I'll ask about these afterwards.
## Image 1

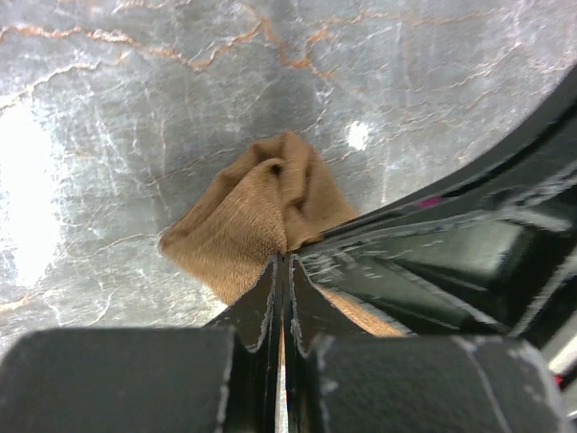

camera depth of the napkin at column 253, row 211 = 13.9 cm
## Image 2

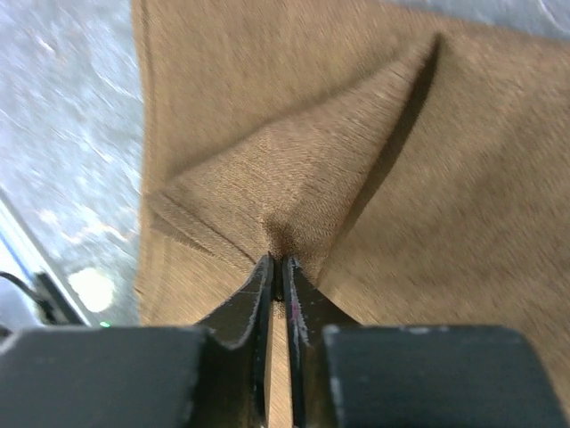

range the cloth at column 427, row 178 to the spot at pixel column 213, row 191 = 10.3 cm
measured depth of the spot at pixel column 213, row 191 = 17.6 cm
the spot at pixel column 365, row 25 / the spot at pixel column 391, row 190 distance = 5.8 cm
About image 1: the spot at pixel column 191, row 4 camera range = 15.9 cm
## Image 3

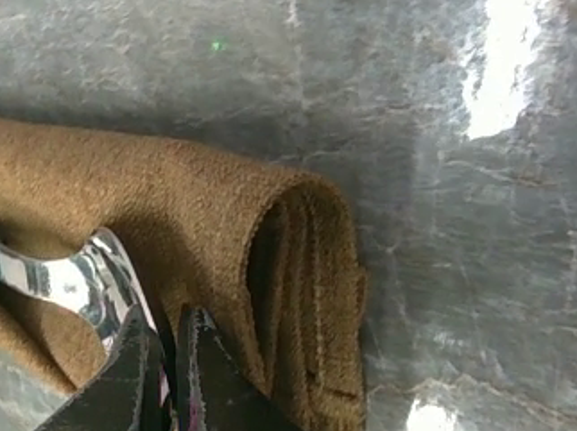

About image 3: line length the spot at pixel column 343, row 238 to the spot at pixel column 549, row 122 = 4.5 cm
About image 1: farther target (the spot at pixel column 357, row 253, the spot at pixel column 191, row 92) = the spot at pixel column 191, row 92
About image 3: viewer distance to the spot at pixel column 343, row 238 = 14.7 cm
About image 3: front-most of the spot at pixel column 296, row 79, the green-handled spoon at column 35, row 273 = the spot at pixel column 296, row 79
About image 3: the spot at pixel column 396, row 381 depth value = 16.1 cm
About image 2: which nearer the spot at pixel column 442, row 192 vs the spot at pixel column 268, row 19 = the spot at pixel column 442, row 192
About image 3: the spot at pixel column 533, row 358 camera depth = 14.0 cm
